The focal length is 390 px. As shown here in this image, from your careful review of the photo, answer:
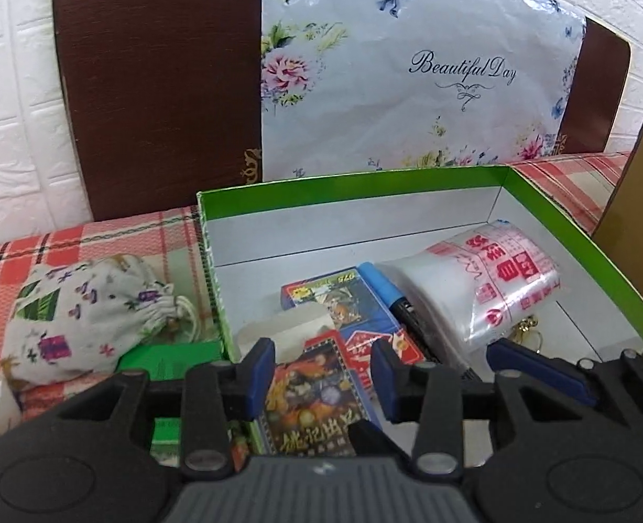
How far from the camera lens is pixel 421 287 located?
9.50 inches

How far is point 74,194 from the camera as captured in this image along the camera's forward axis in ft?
1.014

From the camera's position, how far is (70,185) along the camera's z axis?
0.303m

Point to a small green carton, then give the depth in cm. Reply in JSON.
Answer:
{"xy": [174, 356], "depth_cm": 19.6}

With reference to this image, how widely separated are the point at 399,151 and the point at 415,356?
0.261m

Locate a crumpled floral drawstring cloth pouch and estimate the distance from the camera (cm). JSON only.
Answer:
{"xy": [85, 317], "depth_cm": 17.7}

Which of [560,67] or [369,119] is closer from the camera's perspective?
[369,119]

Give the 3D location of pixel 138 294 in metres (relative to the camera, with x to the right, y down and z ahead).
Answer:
(-0.101, 0.018, 0.199)

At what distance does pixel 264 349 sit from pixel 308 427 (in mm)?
75

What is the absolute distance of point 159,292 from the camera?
208 millimetres

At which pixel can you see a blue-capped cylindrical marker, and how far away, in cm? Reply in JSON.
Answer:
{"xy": [381, 283], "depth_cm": 26.4}

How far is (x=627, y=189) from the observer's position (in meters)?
0.243

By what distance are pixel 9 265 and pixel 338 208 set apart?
0.289 meters

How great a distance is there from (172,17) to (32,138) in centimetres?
16.0

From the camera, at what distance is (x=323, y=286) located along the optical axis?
0.836ft

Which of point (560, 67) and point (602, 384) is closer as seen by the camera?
point (602, 384)

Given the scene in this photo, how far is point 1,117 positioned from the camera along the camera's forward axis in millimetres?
231

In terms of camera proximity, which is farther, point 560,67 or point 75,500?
point 560,67

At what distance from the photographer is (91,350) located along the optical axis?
0.581 ft

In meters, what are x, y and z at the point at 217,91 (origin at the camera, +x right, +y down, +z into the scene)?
(-0.086, -0.140, 0.292)
